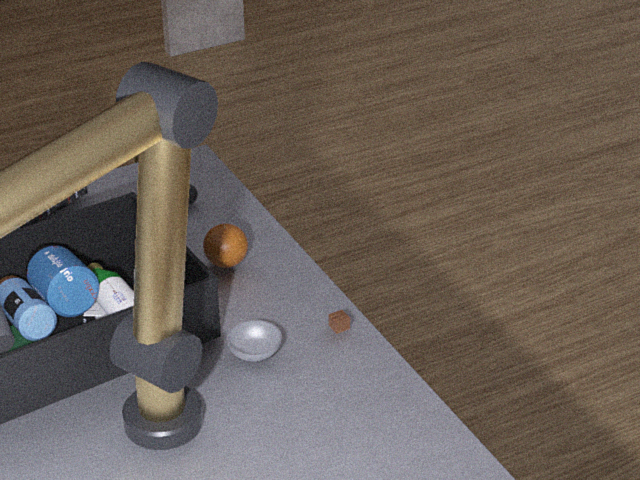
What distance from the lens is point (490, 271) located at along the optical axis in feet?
11.381

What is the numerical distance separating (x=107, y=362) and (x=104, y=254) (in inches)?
12.59

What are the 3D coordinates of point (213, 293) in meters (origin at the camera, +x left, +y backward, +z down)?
(0.169, -1.911, 0.085)

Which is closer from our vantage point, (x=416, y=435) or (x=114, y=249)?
(x=416, y=435)

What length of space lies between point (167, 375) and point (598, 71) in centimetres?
319.5

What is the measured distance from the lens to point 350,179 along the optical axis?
3879 mm

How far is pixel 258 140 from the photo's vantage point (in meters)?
4.084

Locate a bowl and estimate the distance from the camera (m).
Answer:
[254, 340], 1.952 m

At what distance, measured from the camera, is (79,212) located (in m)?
2.054

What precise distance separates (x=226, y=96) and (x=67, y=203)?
2.111m

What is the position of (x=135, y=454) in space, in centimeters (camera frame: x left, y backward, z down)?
(26.8, -174.8, 31.1)

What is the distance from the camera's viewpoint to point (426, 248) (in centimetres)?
356.3

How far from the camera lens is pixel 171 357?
1669mm

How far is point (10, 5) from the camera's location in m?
4.996

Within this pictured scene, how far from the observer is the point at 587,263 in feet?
11.484

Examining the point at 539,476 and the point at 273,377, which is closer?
the point at 273,377

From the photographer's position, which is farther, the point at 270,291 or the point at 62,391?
the point at 270,291

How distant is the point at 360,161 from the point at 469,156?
36.4 cm
